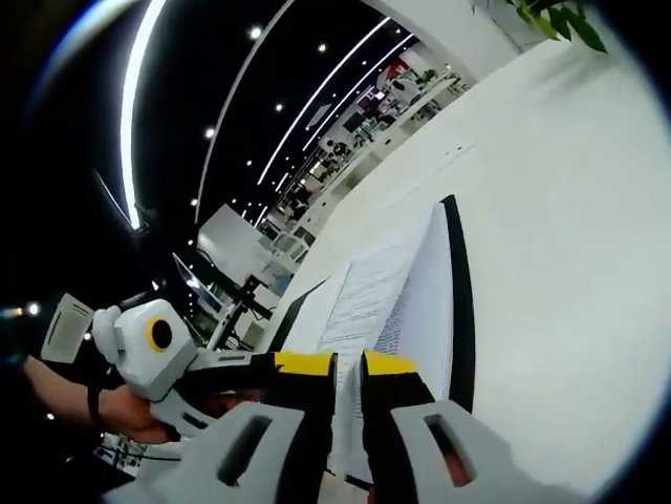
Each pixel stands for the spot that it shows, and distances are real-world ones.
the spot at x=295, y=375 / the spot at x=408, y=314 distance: 13 cm
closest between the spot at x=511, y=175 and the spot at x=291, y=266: the spot at x=511, y=175
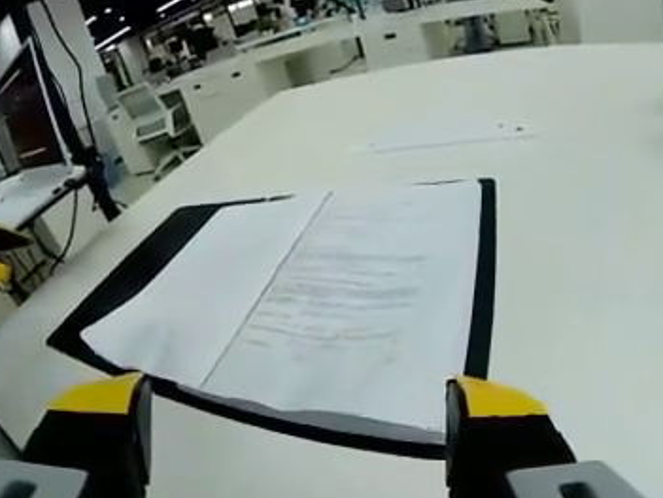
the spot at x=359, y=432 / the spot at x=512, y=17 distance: 517 cm
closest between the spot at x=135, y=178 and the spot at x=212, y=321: the spot at x=212, y=321
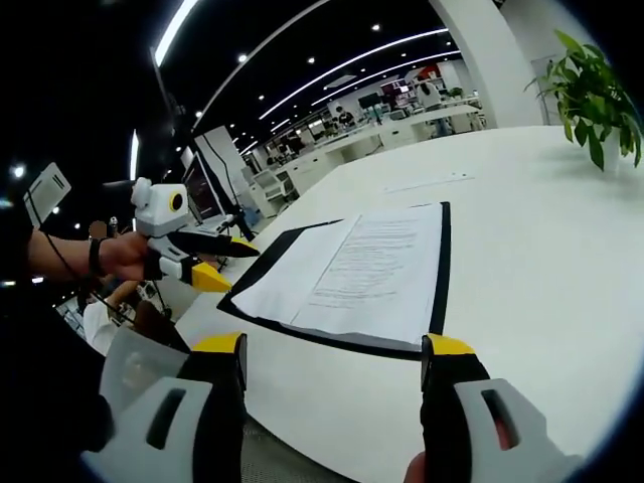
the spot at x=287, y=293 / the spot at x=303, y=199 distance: 62 cm
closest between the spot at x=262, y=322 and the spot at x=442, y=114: the spot at x=262, y=322
